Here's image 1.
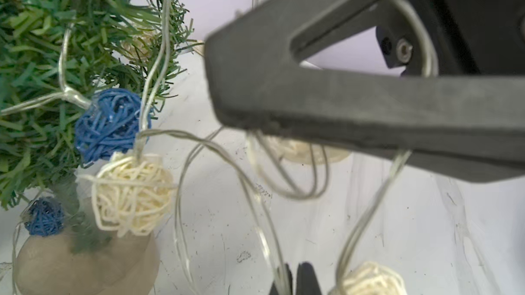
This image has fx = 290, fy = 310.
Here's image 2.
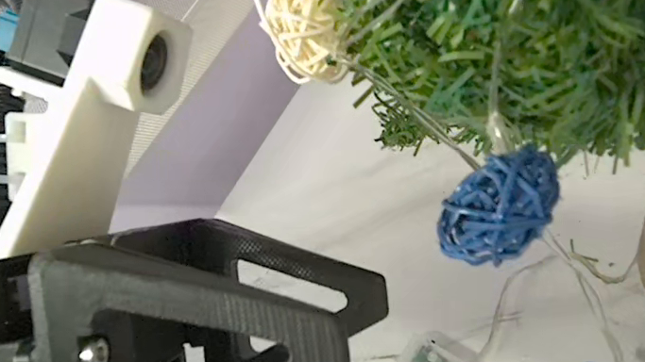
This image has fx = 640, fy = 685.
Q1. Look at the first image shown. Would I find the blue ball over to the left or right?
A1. Left.

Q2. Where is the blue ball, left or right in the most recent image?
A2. Right.

